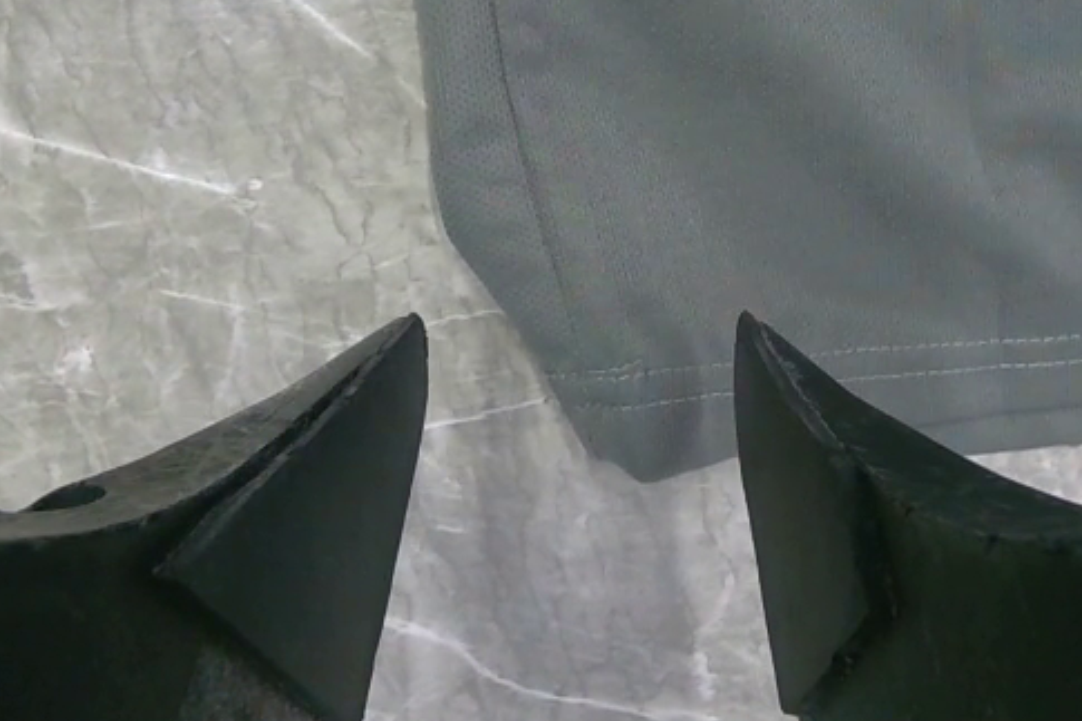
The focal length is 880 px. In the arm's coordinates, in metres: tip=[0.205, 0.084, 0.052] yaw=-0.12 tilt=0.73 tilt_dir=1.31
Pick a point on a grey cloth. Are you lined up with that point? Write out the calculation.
Grey cloth: pixel (864, 23)
Where the gripper would land, going straight down: (557, 285)
Gap right in the image ≈ 0.068 m
Gap up in the image ≈ 0.058 m
Image right, in the arm's axes = (cos(yaw), sin(yaw)) = (cos(-0.12), sin(-0.12)) = (0.993, -0.120)
Image up, in the arm's axes = (-sin(yaw), cos(yaw)) = (0.120, 0.993)
Move = gap right × image right + gap up × image up = 0.068 × (0.993, -0.120) + 0.058 × (0.120, 0.993) = (0.074, 0.049) m
Target = tip + move = (0.205, 0.084) + (0.074, 0.049) = (0.279, 0.133) m
Length of the move = √(0.074² + 0.049²) = 0.089 m
Lined up (within 0.02 m)? 0.089 ≥ 0.02, so no
